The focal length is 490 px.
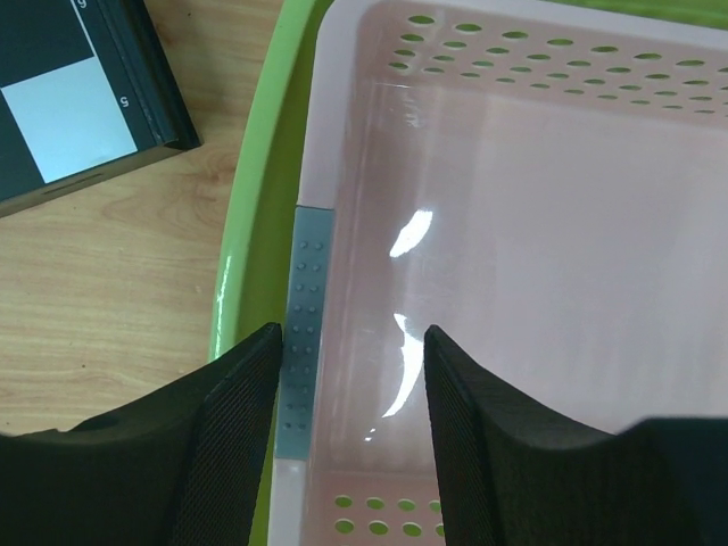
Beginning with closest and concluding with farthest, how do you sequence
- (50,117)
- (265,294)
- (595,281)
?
(265,294), (50,117), (595,281)

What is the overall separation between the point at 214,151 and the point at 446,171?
0.105 meters

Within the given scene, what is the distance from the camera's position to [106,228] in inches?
8.69

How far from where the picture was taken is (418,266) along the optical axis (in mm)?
231

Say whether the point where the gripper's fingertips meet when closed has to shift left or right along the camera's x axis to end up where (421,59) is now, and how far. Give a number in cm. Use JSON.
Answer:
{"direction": "right", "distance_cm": 2.5}

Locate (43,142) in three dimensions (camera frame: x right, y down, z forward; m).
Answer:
(-0.117, -0.047, 0.178)

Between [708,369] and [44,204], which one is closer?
[44,204]

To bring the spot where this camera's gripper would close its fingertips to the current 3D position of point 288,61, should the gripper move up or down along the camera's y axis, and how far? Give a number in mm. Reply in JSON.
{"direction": "up", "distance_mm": 79}

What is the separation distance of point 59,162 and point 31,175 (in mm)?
12

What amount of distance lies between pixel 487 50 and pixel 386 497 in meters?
0.205

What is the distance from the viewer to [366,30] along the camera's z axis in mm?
143

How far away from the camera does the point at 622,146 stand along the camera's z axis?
22.6 centimetres

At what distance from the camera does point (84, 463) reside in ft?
0.157

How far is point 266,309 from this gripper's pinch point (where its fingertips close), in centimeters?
2.8

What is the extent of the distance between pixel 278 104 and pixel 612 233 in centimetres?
17.5

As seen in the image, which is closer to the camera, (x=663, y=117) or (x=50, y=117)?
(x=50, y=117)

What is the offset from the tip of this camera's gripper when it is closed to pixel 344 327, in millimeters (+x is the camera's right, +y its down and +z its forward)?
(-6, 7, 85)

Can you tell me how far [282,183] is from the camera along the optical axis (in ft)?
0.486

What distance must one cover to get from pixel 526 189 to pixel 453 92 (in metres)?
0.056

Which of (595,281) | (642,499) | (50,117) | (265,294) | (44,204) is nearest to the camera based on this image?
(642,499)

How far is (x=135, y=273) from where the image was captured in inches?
8.88

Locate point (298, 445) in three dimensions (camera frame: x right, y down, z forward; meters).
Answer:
(-0.020, 0.053, 0.151)

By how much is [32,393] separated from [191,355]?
77 mm

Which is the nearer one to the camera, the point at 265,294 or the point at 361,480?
the point at 265,294

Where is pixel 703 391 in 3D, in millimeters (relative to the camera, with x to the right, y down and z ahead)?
(179, 63, 253)

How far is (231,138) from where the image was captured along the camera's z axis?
0.218 meters

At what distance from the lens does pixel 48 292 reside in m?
0.224
